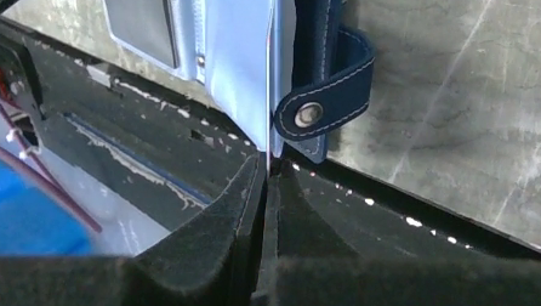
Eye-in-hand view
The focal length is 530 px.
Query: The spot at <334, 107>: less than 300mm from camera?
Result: yes
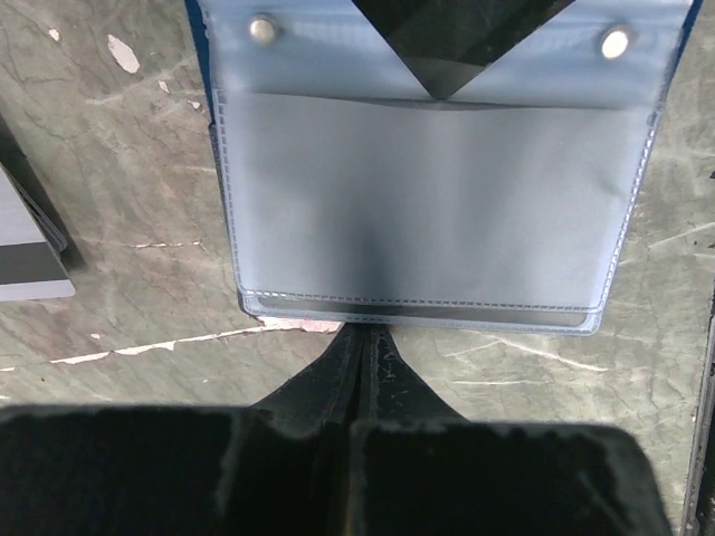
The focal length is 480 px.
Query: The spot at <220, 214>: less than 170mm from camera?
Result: yes
